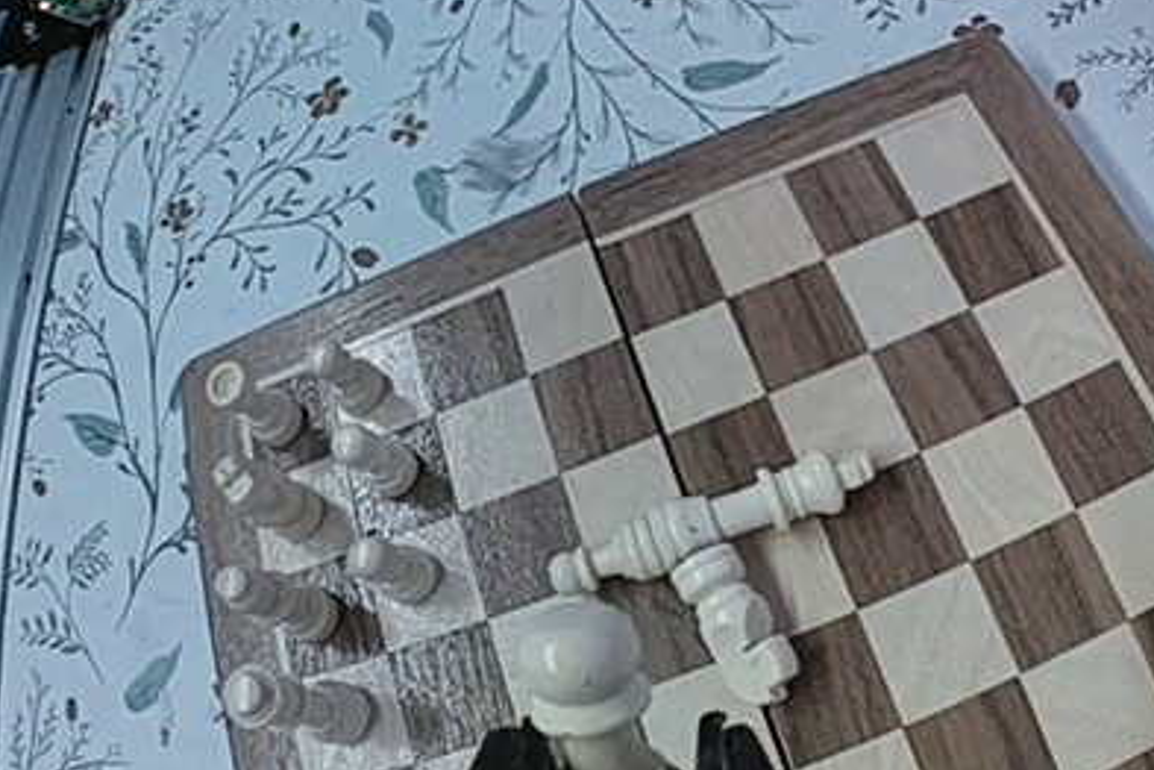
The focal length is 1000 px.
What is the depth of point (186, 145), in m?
0.40
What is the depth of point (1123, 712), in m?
0.19
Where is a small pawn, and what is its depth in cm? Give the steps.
Position in the image: (374, 454)
Endpoints: (345, 427), (410, 487)
Apparent size = √((410 - 345)² + (487 - 427)²) = 88 px
True size ≈ 2.4 cm
Distance = focal length · true size / apparent size = 1000 · 2.4 / 88 = 27.3 cm
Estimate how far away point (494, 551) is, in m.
0.25
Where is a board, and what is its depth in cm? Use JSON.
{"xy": [1084, 730], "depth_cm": 19.5}
